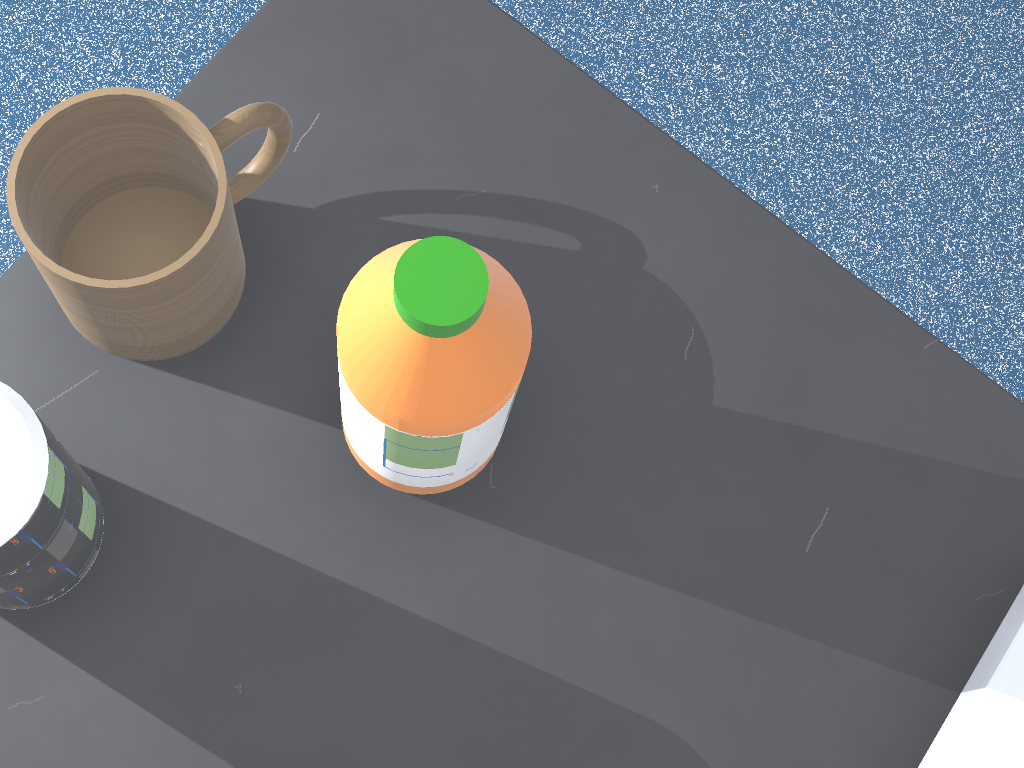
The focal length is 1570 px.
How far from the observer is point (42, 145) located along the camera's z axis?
0.589 m

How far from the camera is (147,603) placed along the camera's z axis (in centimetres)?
62.8

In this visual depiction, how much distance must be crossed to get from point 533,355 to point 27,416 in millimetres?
227

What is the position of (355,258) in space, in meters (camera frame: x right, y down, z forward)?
(-0.067, -0.054, 0.674)

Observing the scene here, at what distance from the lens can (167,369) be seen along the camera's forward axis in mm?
654

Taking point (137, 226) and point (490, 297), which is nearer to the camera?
point (490, 297)

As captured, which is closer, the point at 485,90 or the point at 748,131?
the point at 485,90

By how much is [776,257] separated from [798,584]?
0.145 metres

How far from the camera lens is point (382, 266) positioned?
1.754 feet

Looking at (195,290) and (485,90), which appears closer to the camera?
(195,290)

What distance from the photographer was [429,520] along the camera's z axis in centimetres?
64.7

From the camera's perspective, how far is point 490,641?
2.087 ft

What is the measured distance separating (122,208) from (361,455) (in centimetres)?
15.2

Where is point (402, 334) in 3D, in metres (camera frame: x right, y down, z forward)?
(-0.036, -0.016, 0.511)

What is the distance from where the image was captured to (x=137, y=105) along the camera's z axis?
1.946 ft

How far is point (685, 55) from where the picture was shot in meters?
1.458

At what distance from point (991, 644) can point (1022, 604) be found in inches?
0.83

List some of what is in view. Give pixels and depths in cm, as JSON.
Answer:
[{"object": "bottle", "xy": [429, 362], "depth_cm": 51.5}]
